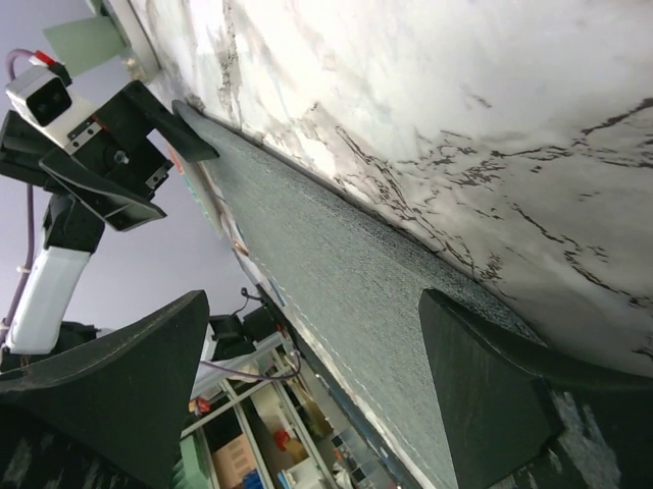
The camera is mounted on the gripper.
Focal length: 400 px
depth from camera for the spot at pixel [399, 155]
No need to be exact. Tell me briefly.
It's 12 centimeters away.

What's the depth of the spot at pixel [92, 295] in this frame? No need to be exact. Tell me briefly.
93 centimeters or so.

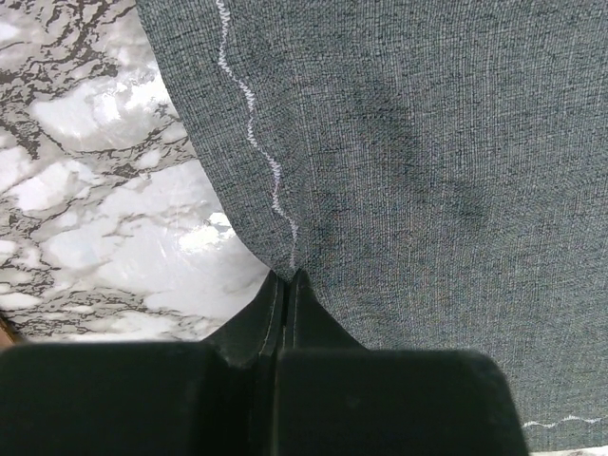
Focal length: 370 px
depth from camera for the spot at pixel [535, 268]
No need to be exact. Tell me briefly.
It's 15 centimeters away.

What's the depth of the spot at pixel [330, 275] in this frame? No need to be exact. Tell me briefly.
15 centimeters or so.

